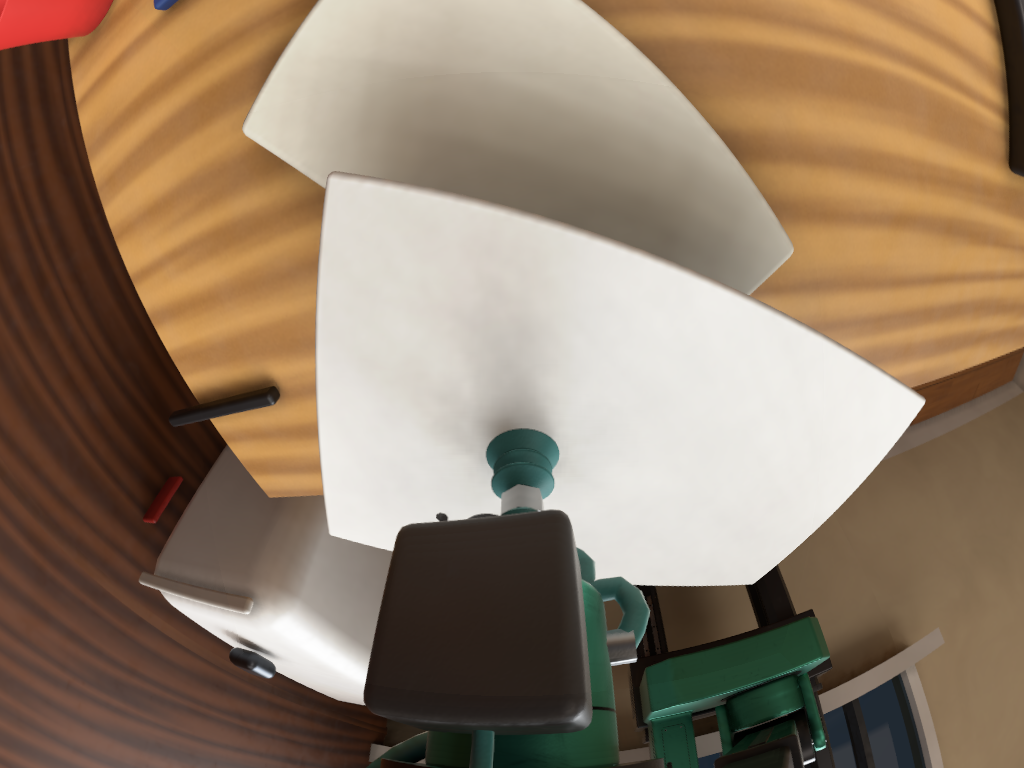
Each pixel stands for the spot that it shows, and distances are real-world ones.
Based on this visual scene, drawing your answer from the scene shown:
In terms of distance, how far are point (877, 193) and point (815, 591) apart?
138.8cm

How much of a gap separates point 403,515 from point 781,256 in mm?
222

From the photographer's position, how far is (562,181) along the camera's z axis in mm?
154

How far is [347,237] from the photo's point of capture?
9.1 cm

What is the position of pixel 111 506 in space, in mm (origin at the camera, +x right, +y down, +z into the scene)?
(-597, 183, 355)

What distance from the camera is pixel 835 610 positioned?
0.857 m

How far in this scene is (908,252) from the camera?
0.182 m

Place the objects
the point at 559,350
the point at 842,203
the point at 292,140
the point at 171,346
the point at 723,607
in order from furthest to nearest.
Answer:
the point at 723,607 → the point at 171,346 → the point at 842,203 → the point at 292,140 → the point at 559,350

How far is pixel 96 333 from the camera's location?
0.367m

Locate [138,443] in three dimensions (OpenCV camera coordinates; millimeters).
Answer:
(-601, 96, 434)

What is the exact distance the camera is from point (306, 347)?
244 millimetres

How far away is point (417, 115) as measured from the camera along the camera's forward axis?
0.137 metres

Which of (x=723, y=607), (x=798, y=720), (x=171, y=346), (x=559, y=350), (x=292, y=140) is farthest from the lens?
(x=723, y=607)

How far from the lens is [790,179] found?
0.171m

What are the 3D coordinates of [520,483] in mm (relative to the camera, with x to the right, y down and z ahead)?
(3, 30, 117)

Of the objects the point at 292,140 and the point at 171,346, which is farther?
the point at 171,346

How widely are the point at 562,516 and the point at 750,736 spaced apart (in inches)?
28.18

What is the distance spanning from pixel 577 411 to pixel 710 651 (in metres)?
0.661

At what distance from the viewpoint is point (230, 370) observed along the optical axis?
25.5 centimetres

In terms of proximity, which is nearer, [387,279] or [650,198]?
[387,279]

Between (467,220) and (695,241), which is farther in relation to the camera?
(695,241)

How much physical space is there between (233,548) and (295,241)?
391 millimetres

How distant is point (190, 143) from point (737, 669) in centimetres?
89.5
